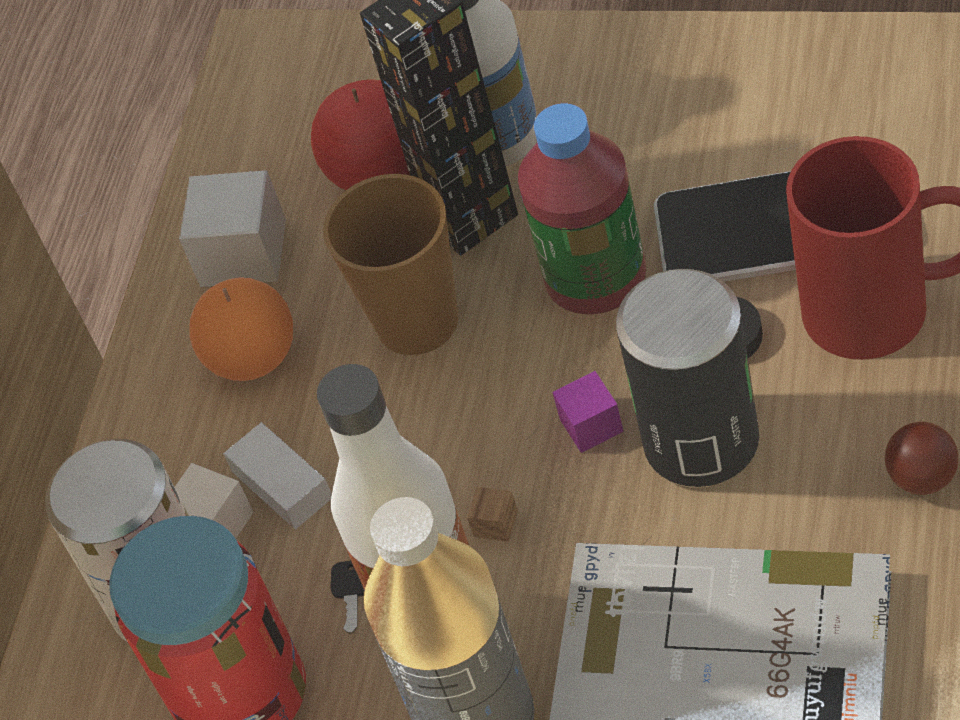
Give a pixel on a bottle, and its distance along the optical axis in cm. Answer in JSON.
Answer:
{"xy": [441, 622], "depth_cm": 113.5}

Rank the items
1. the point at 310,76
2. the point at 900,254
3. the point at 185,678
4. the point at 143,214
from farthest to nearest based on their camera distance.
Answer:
the point at 143,214 → the point at 310,76 → the point at 900,254 → the point at 185,678

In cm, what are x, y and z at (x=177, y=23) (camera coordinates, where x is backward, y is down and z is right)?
(-261.7, -36.9, -33.2)

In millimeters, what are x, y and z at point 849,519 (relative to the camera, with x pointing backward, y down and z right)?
(-1308, 87, 203)

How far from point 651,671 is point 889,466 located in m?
0.17

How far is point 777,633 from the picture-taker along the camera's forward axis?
49.34 inches

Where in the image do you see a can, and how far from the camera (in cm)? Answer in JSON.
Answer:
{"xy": [689, 377], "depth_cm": 124.9}

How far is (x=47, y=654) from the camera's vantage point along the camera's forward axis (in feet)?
4.43

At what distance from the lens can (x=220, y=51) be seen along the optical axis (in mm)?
1615

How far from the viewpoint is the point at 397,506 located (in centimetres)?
111.8

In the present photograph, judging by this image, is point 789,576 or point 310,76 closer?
point 789,576

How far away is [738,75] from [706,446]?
12.47 inches

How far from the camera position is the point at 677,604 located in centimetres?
127.5

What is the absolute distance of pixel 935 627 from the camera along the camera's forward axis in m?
1.26

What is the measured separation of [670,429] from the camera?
50.83 inches

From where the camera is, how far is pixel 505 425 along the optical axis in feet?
4.55

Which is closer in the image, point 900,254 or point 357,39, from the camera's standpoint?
point 900,254

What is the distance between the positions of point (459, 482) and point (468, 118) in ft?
0.70

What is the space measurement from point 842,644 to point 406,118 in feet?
1.31
